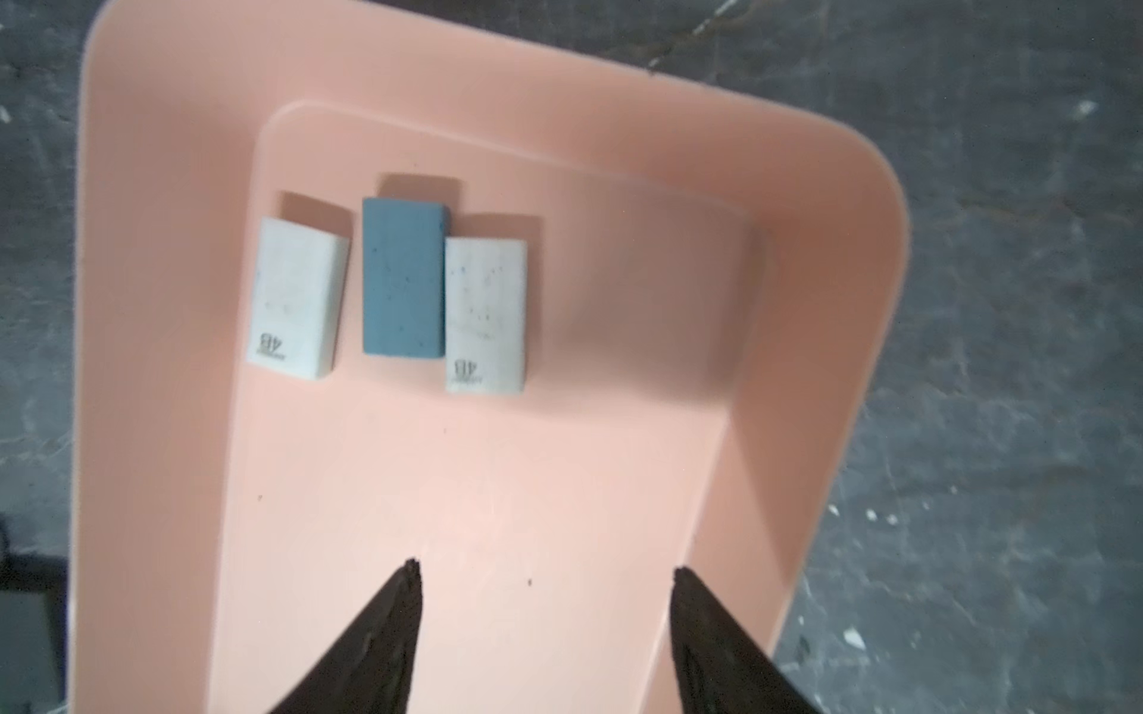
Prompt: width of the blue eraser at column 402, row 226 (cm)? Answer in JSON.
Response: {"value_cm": 2.4}

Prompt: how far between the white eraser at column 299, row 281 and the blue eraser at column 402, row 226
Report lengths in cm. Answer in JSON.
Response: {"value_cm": 3.7}

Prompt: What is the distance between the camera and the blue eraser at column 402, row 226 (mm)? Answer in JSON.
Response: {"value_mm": 120}

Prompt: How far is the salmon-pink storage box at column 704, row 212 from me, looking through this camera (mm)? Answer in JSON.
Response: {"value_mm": 127}

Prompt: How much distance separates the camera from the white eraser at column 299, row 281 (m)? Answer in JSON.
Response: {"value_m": 0.124}

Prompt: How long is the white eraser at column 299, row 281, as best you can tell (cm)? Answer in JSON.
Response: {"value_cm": 4.4}

